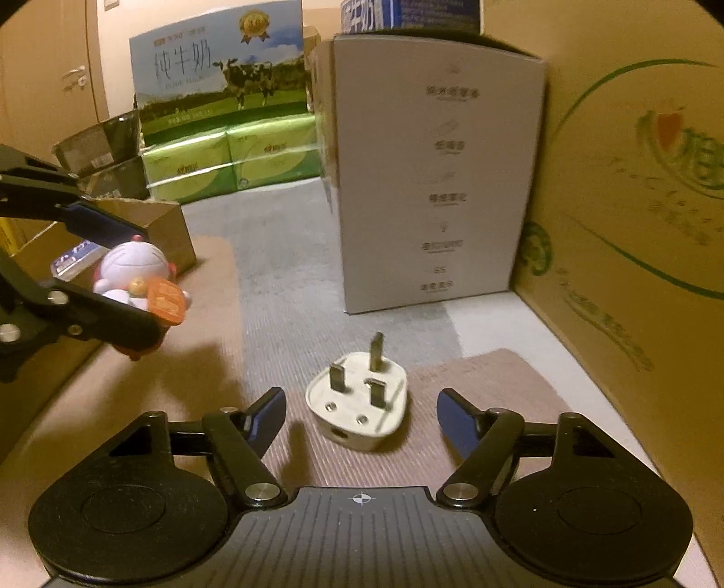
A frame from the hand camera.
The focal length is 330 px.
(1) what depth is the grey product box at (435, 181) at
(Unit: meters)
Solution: 0.186 meters, roughly.
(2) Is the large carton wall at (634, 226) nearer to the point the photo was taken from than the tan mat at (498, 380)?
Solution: yes
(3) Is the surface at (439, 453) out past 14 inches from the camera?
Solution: no
